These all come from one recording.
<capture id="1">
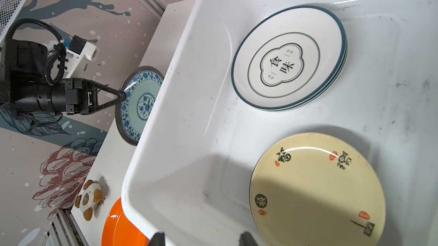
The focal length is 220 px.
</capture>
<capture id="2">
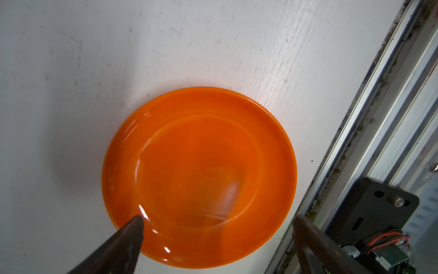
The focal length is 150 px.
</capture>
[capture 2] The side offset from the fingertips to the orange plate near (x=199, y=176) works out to 15mm left.
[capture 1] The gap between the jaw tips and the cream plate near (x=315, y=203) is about 230mm.
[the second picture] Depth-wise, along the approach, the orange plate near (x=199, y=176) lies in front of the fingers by 43mm.
